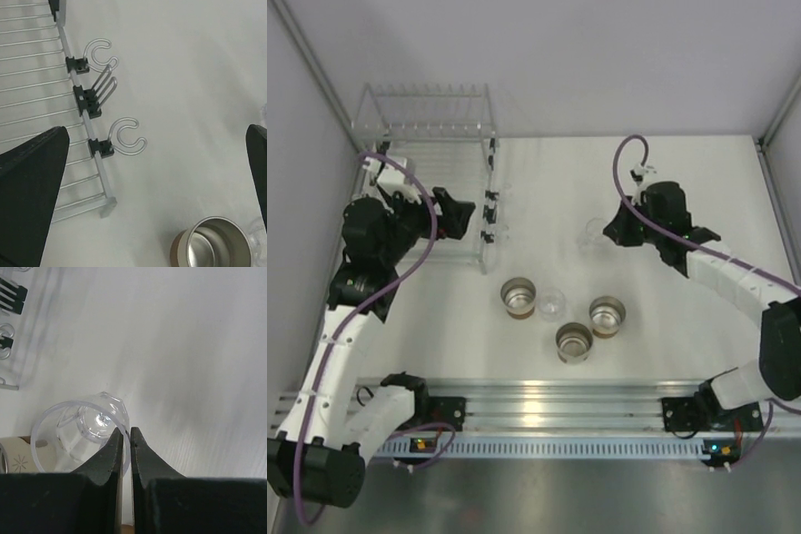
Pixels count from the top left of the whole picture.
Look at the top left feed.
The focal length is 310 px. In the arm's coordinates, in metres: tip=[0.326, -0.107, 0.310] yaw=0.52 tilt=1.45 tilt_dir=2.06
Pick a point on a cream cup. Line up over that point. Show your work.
Cream cup: pixel (213, 252)
Spot straight below the gripper: (98, 233)
Gap right in the image ≈ 0.147 m
Gap up in the image ≈ -0.019 m
Image right, in the arm's axes = (cos(yaw), sin(yaw)) = (cos(0.52), sin(0.52)) = (0.868, 0.497)
Image up, in the arm's axes = (-sin(yaw), cos(yaw)) = (-0.497, 0.868)
Move = gap right × image right + gap up × image up = 0.147 × (0.868, 0.497) + (-0.019) × (-0.497, 0.868) = (0.137, 0.057) m
New position = tip + move = (0.326, -0.107) + (0.137, 0.057) = (0.463, -0.050) m
Length of the move = √(0.137² + 0.057²) = 0.148 m
Lined up before the move (within 0.02 m)? 0.148 ≥ 0.02, so no
